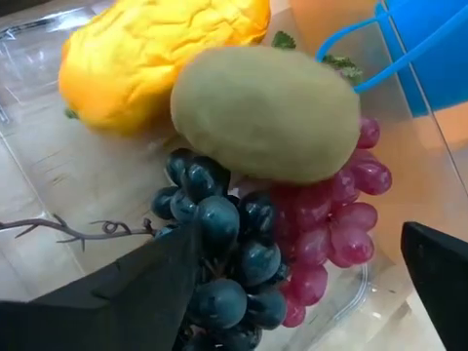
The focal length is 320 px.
**If a printer prints this photo starting from its bottom edge, which of the dark grapes at pixel (219, 254) or the kiwi gets printed first?**
the dark grapes

**To make the kiwi's bounding box enclose the yellow-orange fruit at pixel (155, 54) as well, do you extend it on the right or left side?**
left

**In the camera image, which way does the gripper travel when it goes straight from the kiwi over to the yellow-orange fruit at pixel (155, 54): left or right?**
left

**Suppose you tipped the photo onto its side so its top edge faced right. Which of the kiwi or the yellow-orange fruit at pixel (155, 54) would sit nearer the left edge?**
the kiwi

